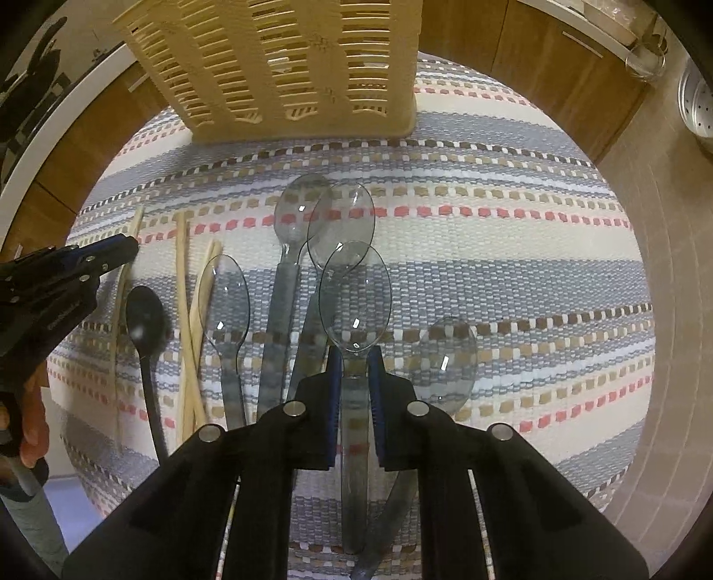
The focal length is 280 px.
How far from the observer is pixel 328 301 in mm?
141

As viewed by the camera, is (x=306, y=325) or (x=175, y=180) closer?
(x=306, y=325)

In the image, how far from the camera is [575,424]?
0.112m

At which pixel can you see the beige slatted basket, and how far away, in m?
(285, 67), 0.114 m

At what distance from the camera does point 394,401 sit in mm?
84

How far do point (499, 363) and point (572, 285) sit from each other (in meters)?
0.074

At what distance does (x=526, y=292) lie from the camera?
135 mm

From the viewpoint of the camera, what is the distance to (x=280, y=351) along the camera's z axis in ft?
0.440

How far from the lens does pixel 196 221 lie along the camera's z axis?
161 millimetres

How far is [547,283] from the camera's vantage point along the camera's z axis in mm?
136

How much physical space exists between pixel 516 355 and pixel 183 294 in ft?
0.643

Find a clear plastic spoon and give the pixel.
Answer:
(355, 290)

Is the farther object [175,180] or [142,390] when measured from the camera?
[175,180]

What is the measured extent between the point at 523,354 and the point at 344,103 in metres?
0.182

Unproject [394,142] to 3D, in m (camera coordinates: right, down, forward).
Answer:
(0.026, -0.102, 0.167)

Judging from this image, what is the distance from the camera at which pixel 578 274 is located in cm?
13.5

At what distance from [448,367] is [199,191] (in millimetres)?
200

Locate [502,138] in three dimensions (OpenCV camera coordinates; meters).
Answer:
(0.112, -0.117, 0.165)

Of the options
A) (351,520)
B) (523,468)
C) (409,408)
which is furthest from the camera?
(351,520)

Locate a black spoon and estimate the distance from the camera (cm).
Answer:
[145, 321], 12.8 cm
